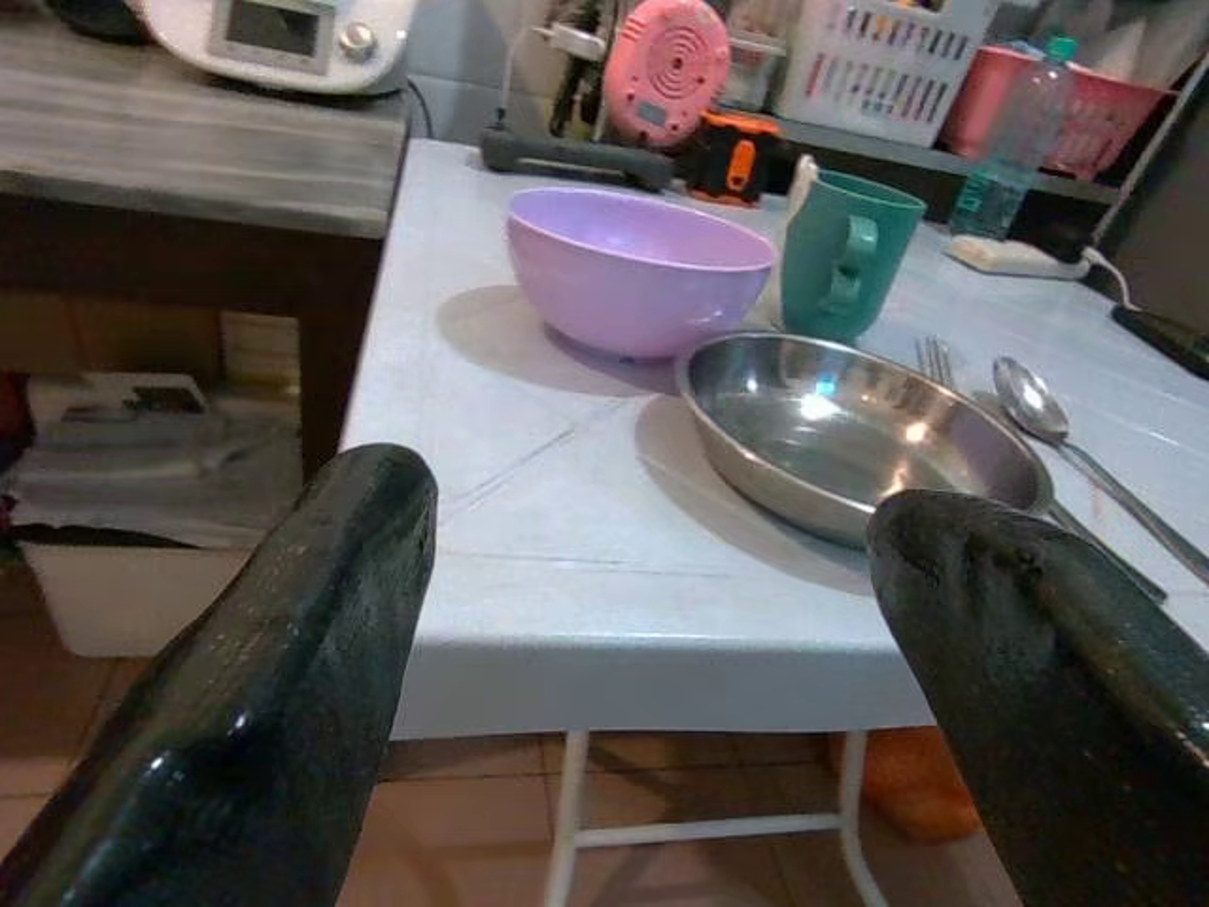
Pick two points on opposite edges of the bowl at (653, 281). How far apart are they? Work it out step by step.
Physical span ~ 12.1 cm
Edges: (508, 247), (751, 305)
Apparent span = sqrt((751 - 508)**2 + (305 - 247)**2) = 250 px
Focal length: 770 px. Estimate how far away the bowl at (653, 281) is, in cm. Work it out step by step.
Distance from the camera = focal length * physical span / apparent span = 770 * 12.1 / 250 = 37.3 cm
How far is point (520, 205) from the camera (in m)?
0.405
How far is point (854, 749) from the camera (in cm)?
86.2
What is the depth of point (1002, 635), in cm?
7.5
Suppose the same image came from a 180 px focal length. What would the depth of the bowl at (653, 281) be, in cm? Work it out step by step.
Distance from the camera = focal length * physical span / apparent span = 180 * 12.1 / 250 = 8.7 cm
